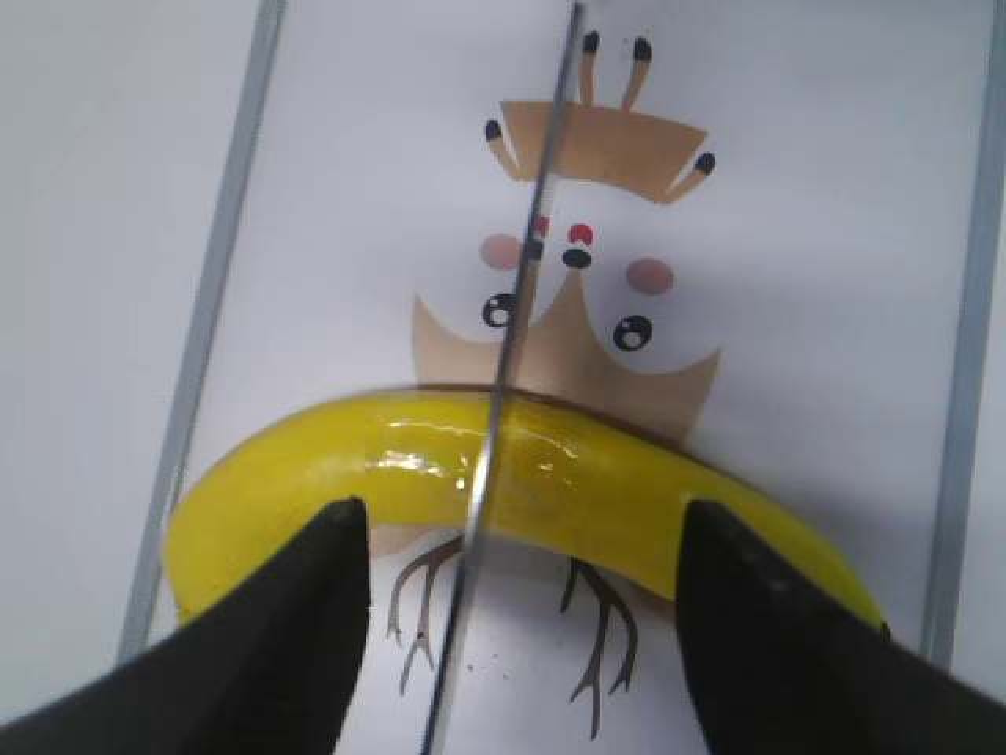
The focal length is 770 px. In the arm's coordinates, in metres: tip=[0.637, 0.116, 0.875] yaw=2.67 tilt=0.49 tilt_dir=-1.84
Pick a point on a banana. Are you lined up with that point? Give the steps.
Banana: at (588, 491)
Spot straight below the gripper: (547, 524)
Offset right in the image ≈ 0.009 m
Offset up in the image ≈ 0.008 m
Image right, in the arm's axes = (cos(yaw), sin(yaw)) = (cos(2.67), sin(2.67)) = (-0.891, 0.454)
Image up, in the arm's axes = (-sin(yaw), cos(yaw)) = (-0.454, -0.891)
Move = offset right × image right + offset up × image up = 0.009 × (-0.891, 0.454) + 0.008 × (-0.454, -0.891) = (-0.012, -0.003) m
New position = tip + move = (0.637, 0.116) + (-0.012, -0.003) = (0.625, 0.113) m
Distance to move = √((-0.012)² + (-0.003)²) = 0.012 m
Lined up (within 0.02 m)? 0.012 < 0.02, so yes
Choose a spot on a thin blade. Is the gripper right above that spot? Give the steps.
Thin blade: at (483, 480)
Spot straight below the gripper: (547, 524)
Offset right in the image ≈ -0.016 m
Offset up in the image ≈ 0.010 m
Image right, in the arm's axes = (cos(yaw), sin(yaw)) = (cos(2.67), sin(2.67)) = (-0.891, 0.454)
Image up, in the arm's axes = (-sin(yaw), cos(yaw)) = (-0.454, -0.891)
Move = offset right × image right + offset up × image up = -0.016 × (-0.891, 0.454) + 0.010 × (-0.454, -0.891) = (0.010, -0.016) m
New position = tip + move = (0.637, 0.116) + (0.010, -0.016) = (0.647, 0.100) m
Distance to move = √(0.010² + (-0.016)²) = 0.019 m
Lined up (within 0.02 m)? 0.019 < 0.02, so yes
